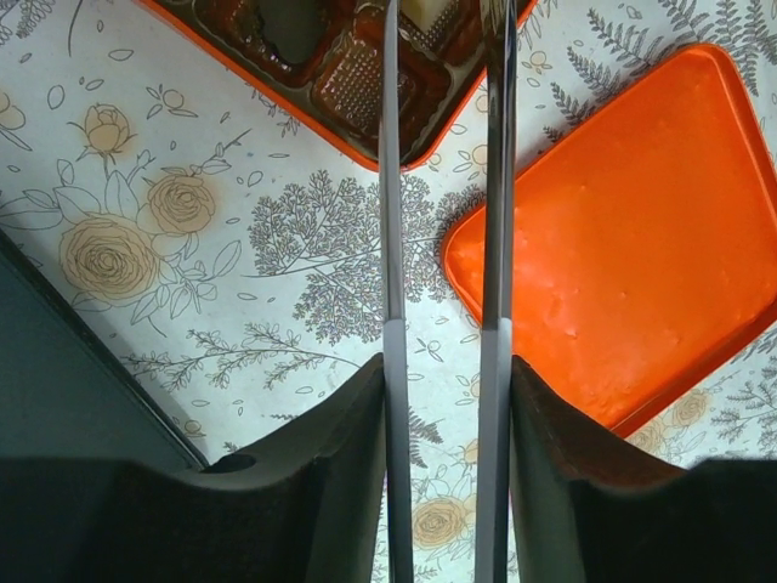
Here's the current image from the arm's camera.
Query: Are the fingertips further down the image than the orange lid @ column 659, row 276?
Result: Yes.
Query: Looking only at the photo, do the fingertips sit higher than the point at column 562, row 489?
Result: Yes.
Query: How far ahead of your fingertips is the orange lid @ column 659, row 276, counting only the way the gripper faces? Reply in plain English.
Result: 12.7 centimeters more.
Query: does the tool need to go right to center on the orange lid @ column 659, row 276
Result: yes
